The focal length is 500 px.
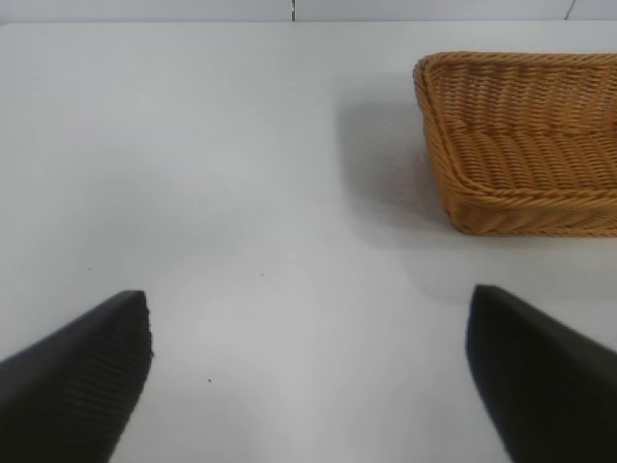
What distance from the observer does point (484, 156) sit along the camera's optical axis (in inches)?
19.65

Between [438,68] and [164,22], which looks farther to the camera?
[164,22]

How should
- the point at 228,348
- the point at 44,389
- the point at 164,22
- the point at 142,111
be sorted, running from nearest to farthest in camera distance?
the point at 44,389, the point at 228,348, the point at 142,111, the point at 164,22

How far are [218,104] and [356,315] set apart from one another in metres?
0.297

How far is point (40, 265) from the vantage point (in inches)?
16.00

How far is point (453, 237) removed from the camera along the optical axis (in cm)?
44.0

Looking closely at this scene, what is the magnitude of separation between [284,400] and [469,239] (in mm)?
213

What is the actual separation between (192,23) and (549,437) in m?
0.671

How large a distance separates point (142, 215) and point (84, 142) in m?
0.124

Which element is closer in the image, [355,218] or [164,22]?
[355,218]

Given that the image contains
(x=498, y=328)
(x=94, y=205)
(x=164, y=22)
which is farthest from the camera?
(x=164, y=22)

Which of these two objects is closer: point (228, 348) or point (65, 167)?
point (228, 348)

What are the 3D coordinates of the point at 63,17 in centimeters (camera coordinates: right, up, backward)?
(-32.4, 25.9, -64.7)

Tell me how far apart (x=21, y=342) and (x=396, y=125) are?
398mm

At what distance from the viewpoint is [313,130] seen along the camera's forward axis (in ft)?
1.746

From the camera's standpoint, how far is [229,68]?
598 mm

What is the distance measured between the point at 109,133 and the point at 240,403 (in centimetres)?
32.0

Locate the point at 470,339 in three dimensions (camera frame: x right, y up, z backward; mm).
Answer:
(38, -30, -123)

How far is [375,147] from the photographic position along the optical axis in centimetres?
51.8

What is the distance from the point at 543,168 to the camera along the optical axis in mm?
492

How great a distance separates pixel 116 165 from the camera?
48.6 centimetres

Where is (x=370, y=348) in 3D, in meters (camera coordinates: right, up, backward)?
(0.042, -0.096, -0.370)

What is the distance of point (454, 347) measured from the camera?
373mm
